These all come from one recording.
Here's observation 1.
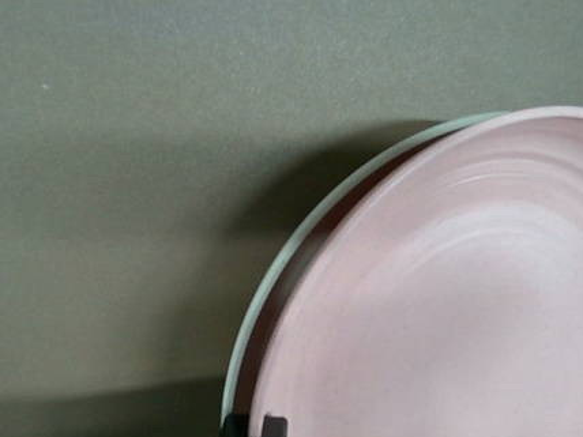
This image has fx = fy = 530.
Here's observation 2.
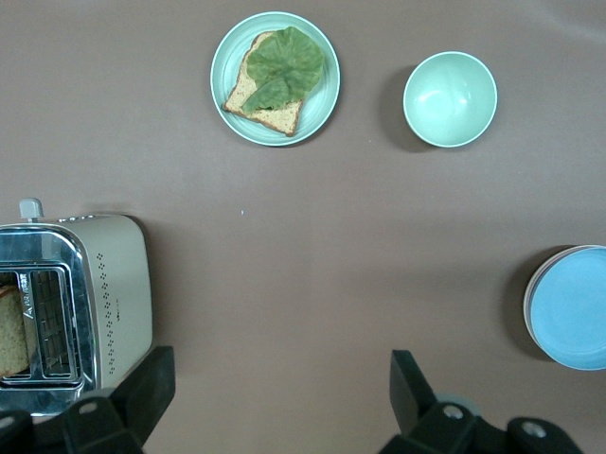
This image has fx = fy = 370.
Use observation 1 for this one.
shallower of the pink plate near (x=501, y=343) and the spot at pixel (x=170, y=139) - the spot at pixel (x=170, y=139)
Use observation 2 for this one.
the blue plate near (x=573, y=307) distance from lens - 59.9 centimetres
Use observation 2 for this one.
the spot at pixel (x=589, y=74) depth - 56.8 centimetres
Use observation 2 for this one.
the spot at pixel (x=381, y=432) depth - 64.8 centimetres
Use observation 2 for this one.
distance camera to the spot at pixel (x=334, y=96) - 56.5 centimetres
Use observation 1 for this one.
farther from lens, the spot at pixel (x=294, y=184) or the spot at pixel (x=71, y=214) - the spot at pixel (x=294, y=184)
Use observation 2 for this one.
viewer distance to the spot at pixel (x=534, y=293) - 58.2 centimetres
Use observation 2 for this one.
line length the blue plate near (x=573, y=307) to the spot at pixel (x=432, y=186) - 30.8 centimetres
